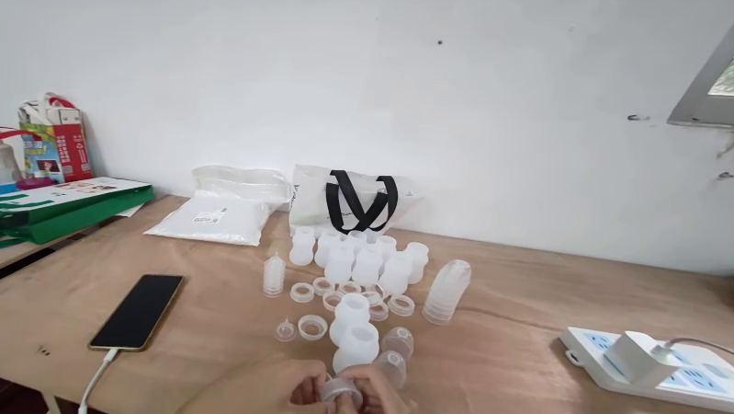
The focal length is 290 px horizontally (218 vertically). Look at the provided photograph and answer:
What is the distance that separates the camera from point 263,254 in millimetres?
642

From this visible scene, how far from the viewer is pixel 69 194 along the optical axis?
0.58m

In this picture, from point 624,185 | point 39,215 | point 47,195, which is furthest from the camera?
point 624,185

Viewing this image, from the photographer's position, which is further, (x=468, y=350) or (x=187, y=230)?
(x=187, y=230)

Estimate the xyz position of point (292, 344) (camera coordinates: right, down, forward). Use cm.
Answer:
(-11.5, 26.7, 45.7)

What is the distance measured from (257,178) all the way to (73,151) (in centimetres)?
56.3

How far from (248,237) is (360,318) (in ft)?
1.12

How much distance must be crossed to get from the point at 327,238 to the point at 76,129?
84.6 centimetres

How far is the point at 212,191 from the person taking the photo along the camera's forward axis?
31.59 inches

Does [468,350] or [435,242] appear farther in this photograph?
[435,242]

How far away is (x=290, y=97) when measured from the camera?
667mm

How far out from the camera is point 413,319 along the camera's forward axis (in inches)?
22.41

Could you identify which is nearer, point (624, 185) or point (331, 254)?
point (331, 254)

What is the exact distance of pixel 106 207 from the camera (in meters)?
0.65

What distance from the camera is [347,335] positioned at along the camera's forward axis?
0.40 m

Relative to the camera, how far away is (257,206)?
722 millimetres

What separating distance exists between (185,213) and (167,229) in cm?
7.4

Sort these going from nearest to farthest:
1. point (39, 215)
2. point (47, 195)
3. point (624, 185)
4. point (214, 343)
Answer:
point (214, 343) → point (39, 215) → point (47, 195) → point (624, 185)

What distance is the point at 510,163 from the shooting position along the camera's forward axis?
76.0 centimetres

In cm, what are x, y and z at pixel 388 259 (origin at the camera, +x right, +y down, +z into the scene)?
(3.2, 12.7, 59.1)

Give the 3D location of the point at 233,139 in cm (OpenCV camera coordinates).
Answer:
(-36.8, -24.3, 73.2)

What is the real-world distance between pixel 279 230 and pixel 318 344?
14.38 inches

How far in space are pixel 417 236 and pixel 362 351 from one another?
50.8cm
